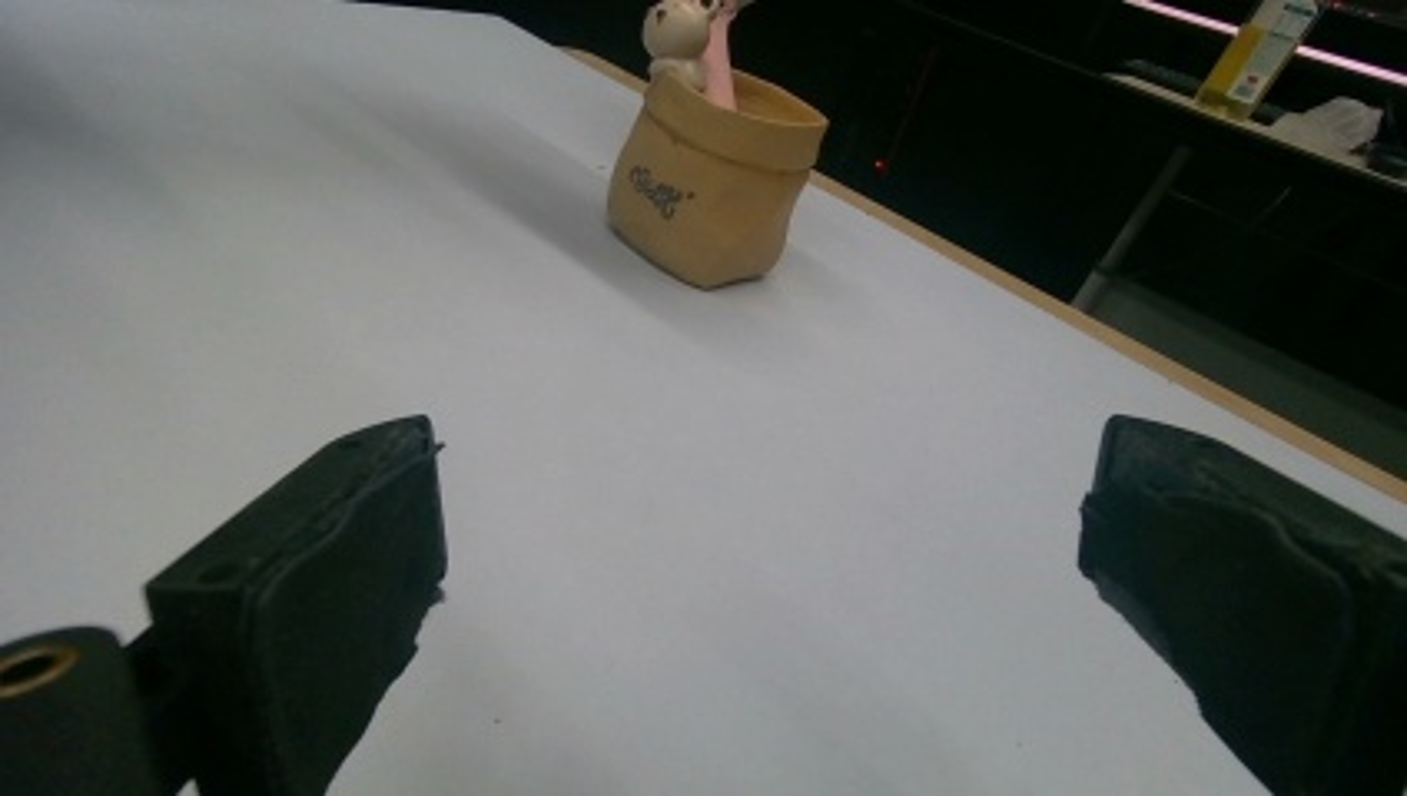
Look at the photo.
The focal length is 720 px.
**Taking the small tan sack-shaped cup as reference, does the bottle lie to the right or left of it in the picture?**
right

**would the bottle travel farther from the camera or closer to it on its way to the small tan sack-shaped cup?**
closer

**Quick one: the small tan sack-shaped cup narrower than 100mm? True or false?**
true

